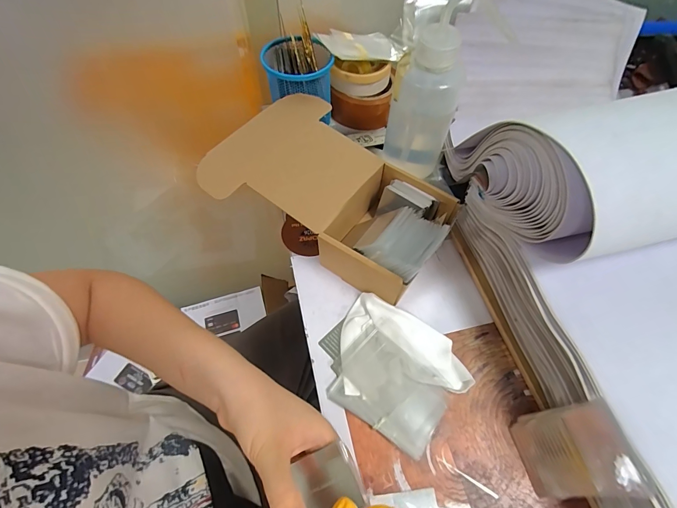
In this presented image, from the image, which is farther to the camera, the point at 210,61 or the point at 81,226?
the point at 81,226

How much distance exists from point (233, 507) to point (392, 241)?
0.323 meters

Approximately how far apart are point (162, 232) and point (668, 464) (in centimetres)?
112.3

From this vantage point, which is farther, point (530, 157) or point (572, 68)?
point (572, 68)

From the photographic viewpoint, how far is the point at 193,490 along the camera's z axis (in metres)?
0.338

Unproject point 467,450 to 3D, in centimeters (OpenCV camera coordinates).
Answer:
(11.1, 16.9, 29.4)

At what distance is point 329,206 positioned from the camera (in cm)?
35.5

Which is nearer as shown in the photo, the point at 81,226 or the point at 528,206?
the point at 528,206

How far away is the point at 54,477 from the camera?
219mm

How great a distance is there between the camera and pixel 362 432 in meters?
0.300

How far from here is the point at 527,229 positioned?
291mm

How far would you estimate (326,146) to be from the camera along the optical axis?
0.395m

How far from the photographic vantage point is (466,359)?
0.335 metres

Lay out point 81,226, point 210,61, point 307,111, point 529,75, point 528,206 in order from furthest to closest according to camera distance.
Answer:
point 81,226, point 210,61, point 529,75, point 307,111, point 528,206

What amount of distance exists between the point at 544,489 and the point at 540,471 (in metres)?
0.013

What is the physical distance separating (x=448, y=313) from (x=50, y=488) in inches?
13.48

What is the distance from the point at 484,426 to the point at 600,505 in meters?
0.091

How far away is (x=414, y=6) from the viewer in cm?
47.0

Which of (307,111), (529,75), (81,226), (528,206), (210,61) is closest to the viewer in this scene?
(528,206)

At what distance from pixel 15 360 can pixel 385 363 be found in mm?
289

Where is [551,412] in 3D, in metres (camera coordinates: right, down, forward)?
(0.175, 0.130, 0.282)

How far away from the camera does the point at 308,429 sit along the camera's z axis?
255 millimetres

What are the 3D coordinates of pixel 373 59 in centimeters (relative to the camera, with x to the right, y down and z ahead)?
(4.7, -26.1, 46.1)
